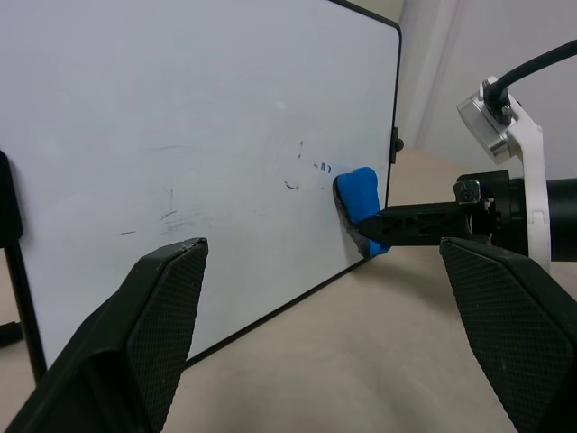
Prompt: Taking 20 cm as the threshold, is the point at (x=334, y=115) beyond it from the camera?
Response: yes

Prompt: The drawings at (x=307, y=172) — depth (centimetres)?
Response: 23.8 cm

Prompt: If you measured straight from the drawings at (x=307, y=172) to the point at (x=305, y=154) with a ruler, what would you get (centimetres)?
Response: 1.3 cm

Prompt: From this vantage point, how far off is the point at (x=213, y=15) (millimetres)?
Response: 163 mm

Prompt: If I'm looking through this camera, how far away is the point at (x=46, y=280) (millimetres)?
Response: 132 mm

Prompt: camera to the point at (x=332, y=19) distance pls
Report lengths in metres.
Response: 0.225 m

